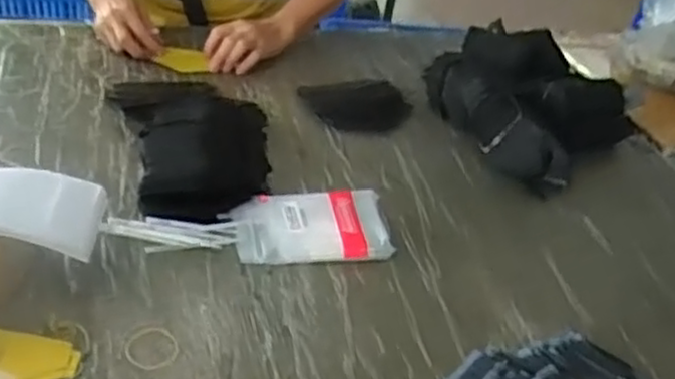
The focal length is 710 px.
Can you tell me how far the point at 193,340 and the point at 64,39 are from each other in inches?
25.03

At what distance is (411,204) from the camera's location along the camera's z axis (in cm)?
87.8

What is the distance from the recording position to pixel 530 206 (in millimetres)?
914

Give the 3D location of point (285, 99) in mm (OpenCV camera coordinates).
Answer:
(-79, -125, 1048)

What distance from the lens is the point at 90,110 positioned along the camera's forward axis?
942 mm

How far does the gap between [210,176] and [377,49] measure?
19.59 inches

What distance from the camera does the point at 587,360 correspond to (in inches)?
24.83

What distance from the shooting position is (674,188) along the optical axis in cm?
96.3

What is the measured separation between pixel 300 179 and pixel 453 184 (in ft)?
0.637

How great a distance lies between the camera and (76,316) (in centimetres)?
64.6

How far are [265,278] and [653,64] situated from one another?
793 mm

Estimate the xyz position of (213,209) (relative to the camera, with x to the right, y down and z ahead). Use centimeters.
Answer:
(-14.1, 2.4, 79.2)

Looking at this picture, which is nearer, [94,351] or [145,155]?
[94,351]

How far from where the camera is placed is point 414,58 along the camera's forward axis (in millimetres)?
1180

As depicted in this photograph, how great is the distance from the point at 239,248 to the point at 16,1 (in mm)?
1234

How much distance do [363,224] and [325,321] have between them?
0.142 m

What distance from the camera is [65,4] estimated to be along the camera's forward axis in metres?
1.717

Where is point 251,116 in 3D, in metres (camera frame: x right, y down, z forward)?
(-0.115, -0.091, 0.939)

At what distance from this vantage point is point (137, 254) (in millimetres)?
727
